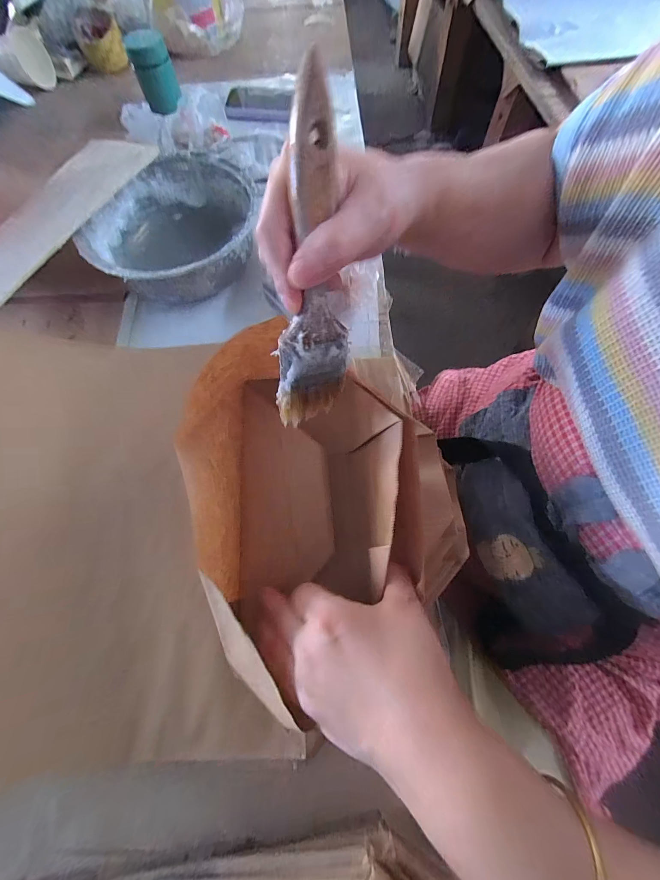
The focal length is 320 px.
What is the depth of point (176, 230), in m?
0.381
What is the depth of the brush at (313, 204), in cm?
18.5
